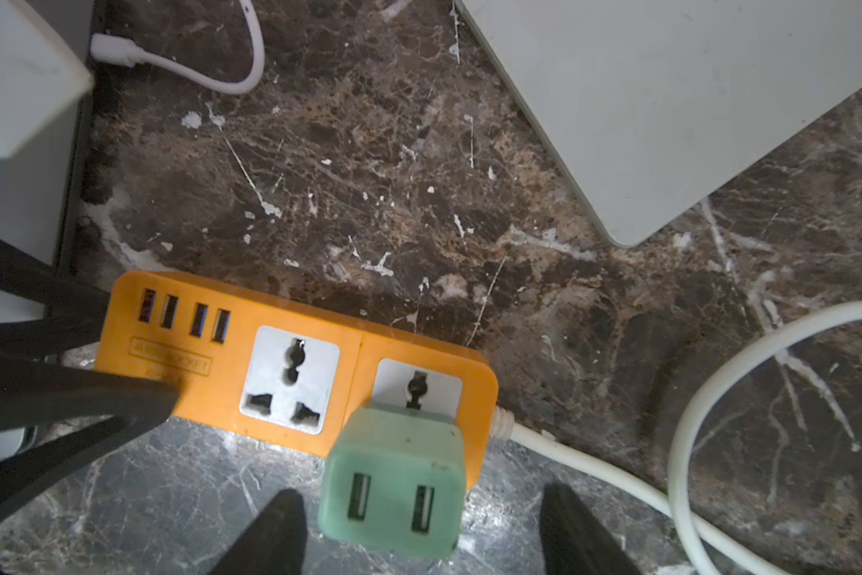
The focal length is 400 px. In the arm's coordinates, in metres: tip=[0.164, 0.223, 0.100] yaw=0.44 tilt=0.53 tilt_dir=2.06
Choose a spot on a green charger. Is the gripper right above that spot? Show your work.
Green charger: pixel (396, 487)
Spot straight below the gripper: (427, 476)
Gap right in the picture ≈ -0.009 m
Gap up in the picture ≈ -0.003 m
Picture right, in the arm's axes = (cos(yaw), sin(yaw)) = (cos(0.44), sin(0.44)) = (0.905, 0.426)
Picture up, in the arm's axes = (-sin(yaw), cos(yaw)) = (-0.426, 0.905)
Move = gap right * picture right + gap up * picture up = -0.009 * (0.905, 0.426) + (-0.003) * (-0.426, 0.905) = (-0.007, -0.007) m
New position = tip + move = (0.164, 0.223) + (-0.007, -0.007) = (0.157, 0.216) m
Length of the move = sqrt((-0.007)^2 + (-0.007)^2) = 0.010 m
Lined up (within 0.02 m)? 0.010 < 0.02, so yes
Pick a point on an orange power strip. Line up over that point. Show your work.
Orange power strip: pixel (354, 371)
Spot straight below the gripper: (427, 476)
Gap right in the picture ≈ -0.030 m
Gap up in the picture ≈ 0.021 m
Picture right, in the arm's axes = (cos(yaw), sin(yaw)) = (cos(0.44), sin(0.44)) = (0.905, 0.426)
Picture up, in the arm's axes = (-sin(yaw), cos(yaw)) = (-0.426, 0.905)
Move = gap right * picture right + gap up * picture up = -0.030 * (0.905, 0.426) + 0.021 * (-0.426, 0.905) = (-0.036, 0.006) m
New position = tip + move = (0.164, 0.223) + (-0.036, 0.006) = (0.128, 0.229) m
Length of the move = sqrt((-0.036)^2 + 0.006^2) = 0.036 m
Lined up already (within 0.02 m)? 0.036 >= 0.02, so no
